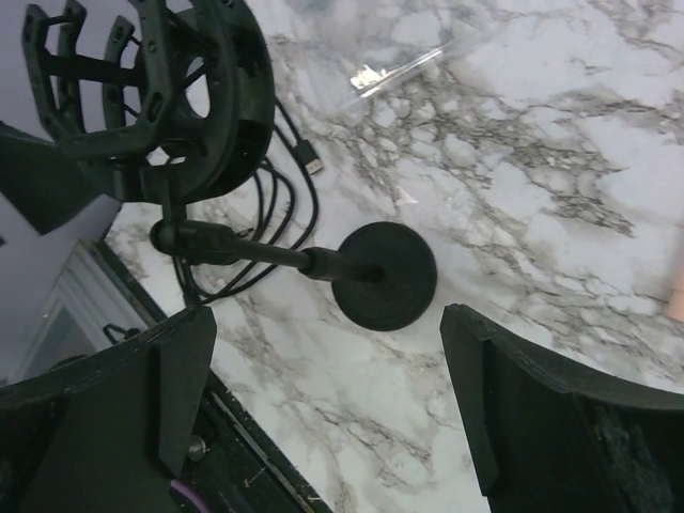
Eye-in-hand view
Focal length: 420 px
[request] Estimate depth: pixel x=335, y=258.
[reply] It's 314 mm away.
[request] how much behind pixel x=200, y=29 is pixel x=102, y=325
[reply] 455 mm behind.
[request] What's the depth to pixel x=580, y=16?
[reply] That's 373 mm.
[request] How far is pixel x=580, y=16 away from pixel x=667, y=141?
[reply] approx 138 mm
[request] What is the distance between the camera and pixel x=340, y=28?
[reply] I'd estimate 484 mm.
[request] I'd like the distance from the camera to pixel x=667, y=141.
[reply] I'd say 334 mm.
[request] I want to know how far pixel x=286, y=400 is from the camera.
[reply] Looks like 460 mm.
